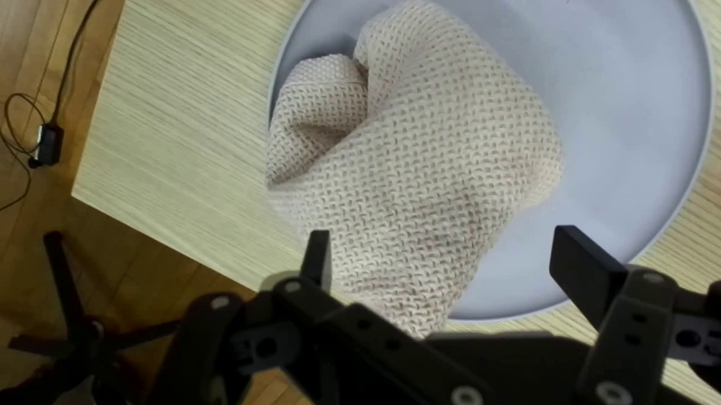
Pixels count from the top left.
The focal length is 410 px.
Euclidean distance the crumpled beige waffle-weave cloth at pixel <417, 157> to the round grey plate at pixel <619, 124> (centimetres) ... 14.9
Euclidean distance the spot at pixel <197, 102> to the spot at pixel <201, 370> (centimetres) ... 23.1
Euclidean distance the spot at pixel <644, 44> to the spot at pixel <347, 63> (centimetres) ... 16.7
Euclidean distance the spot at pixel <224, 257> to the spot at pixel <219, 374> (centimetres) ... 25.0
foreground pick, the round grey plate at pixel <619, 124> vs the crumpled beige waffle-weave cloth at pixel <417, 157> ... crumpled beige waffle-weave cloth
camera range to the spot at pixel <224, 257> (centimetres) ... 32.4
